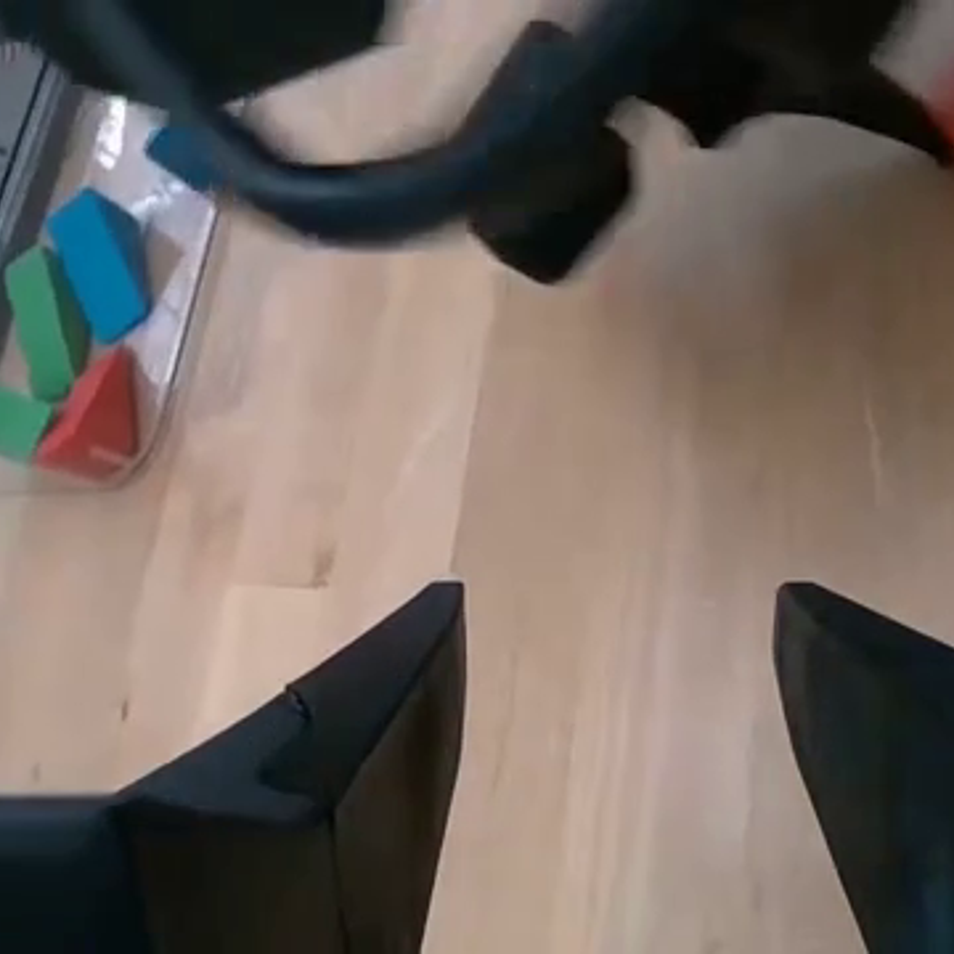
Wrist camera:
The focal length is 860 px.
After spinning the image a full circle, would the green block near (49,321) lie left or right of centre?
Left.

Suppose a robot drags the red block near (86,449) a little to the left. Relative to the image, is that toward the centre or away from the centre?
Away from the centre.

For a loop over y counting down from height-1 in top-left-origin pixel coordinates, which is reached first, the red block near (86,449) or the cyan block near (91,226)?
The red block.

